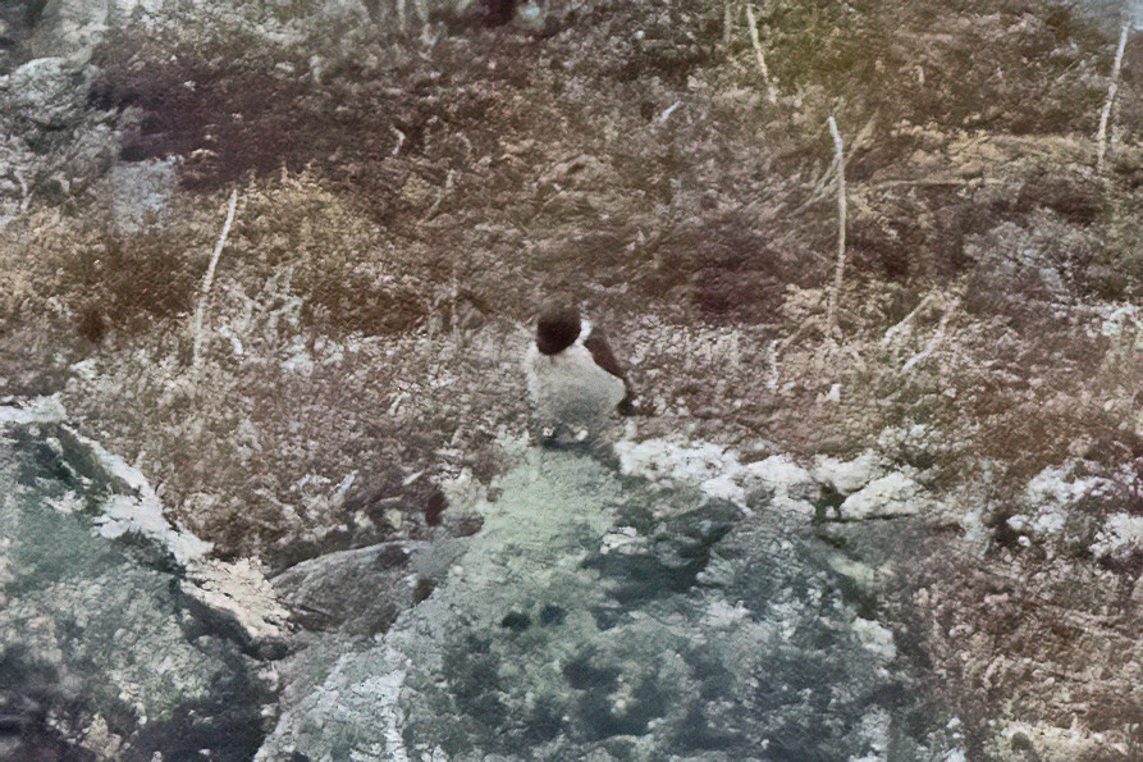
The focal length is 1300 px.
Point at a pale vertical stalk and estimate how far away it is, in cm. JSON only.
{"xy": [841, 228], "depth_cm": 147.3}
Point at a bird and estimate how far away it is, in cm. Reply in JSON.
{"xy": [574, 375], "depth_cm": 146.8}
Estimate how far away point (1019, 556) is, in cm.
142.0
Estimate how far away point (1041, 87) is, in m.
1.50
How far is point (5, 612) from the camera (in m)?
1.50
